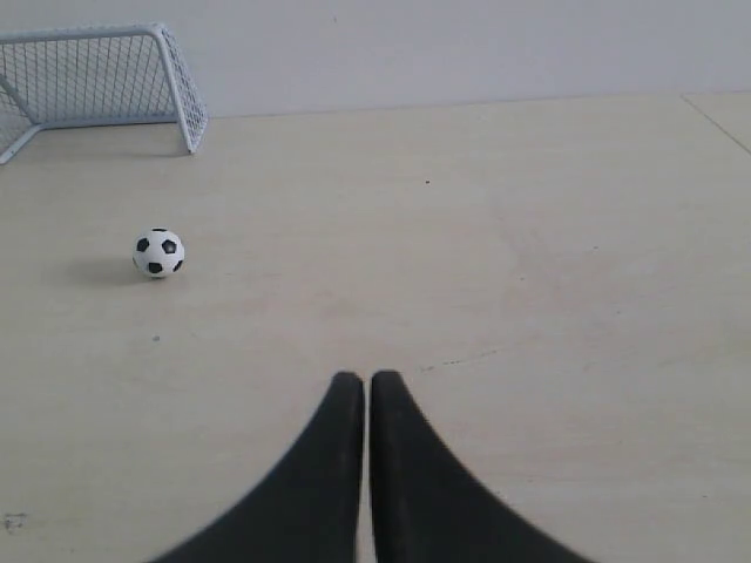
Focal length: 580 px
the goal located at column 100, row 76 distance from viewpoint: 62 centimeters
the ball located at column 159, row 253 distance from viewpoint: 41 centimeters
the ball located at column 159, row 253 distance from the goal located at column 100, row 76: 32 centimeters
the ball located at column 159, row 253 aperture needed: 3 centimeters
